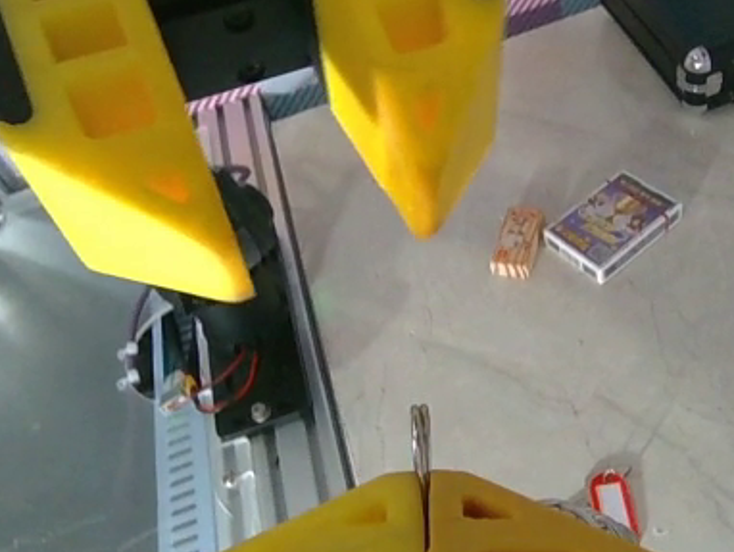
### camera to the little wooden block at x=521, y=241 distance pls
57.6 cm

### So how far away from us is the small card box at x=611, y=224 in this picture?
55.7 cm

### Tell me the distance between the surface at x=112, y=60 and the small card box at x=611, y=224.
50.0 cm

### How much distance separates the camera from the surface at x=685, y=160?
60.0 cm

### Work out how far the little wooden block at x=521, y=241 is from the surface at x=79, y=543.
37.8 cm

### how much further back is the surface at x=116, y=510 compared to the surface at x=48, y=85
43.3 cm

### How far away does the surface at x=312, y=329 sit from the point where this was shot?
59.3 cm

